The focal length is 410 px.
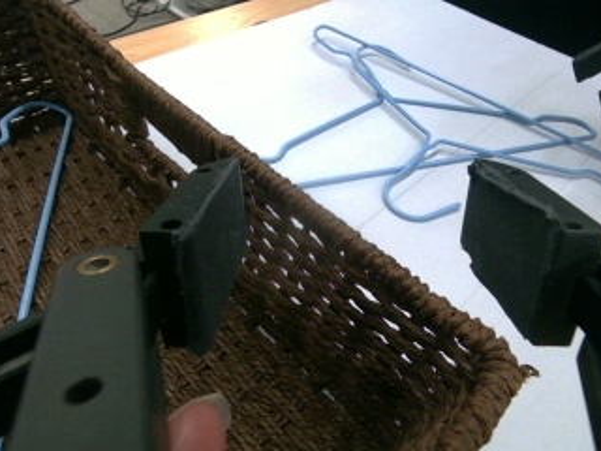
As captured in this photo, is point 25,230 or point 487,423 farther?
point 25,230

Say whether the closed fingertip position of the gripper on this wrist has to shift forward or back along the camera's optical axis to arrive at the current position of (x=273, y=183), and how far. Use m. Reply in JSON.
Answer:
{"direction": "forward", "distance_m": 0.062}

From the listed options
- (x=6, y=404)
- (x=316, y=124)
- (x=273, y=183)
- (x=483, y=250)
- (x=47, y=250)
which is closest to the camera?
(x=6, y=404)

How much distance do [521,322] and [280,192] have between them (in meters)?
0.105

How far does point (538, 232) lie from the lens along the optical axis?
80mm

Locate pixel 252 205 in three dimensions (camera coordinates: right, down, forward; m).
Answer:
(-0.022, -0.009, 0.190)

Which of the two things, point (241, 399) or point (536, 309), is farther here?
point (241, 399)

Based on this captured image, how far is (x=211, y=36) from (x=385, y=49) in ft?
0.702

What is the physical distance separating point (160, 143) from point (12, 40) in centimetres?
12.0

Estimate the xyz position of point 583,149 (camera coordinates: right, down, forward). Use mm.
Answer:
(281, -76, 385)

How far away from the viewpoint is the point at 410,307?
0.138 metres

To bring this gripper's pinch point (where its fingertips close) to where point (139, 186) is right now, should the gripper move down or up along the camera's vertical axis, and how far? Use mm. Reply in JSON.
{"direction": "up", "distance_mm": 23}

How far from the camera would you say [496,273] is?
9.5 cm

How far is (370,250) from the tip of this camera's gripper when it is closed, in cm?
4.2

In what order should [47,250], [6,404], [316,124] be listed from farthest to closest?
1. [316,124]
2. [47,250]
3. [6,404]

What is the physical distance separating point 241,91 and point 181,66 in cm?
7.4

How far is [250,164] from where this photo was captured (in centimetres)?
17.7

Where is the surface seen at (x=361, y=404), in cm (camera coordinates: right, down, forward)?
(3.1, 9.1, 20.4)

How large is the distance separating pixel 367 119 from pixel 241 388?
0.275 metres

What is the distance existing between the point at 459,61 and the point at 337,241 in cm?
42.9

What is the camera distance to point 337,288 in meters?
0.167

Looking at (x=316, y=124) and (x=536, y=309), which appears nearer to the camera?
(x=536, y=309)

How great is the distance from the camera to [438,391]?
144 mm

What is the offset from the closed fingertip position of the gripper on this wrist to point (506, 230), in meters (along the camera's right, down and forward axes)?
(0.036, 0.006, -0.016)

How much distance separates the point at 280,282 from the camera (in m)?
0.199

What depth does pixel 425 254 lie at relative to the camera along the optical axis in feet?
0.957

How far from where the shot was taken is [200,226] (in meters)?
0.083
